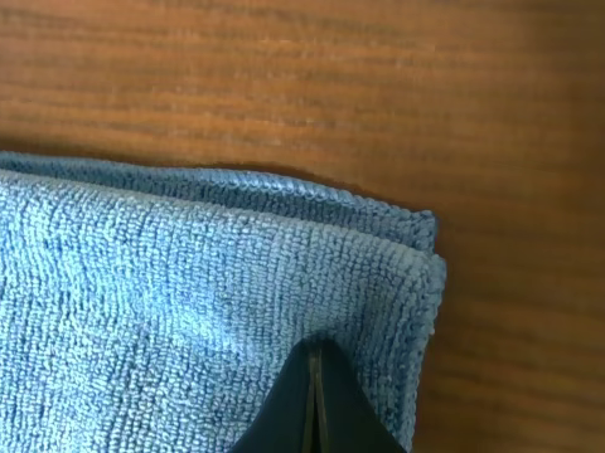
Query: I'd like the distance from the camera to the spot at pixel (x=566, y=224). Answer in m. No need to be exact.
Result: 0.09 m
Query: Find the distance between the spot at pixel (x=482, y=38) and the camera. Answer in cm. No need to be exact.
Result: 10 cm
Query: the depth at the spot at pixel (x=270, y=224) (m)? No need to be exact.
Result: 0.10 m
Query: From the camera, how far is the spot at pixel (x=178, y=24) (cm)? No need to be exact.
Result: 11 cm
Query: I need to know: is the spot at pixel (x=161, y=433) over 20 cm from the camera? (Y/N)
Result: N
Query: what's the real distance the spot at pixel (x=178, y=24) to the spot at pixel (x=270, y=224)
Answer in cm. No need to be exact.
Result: 6 cm
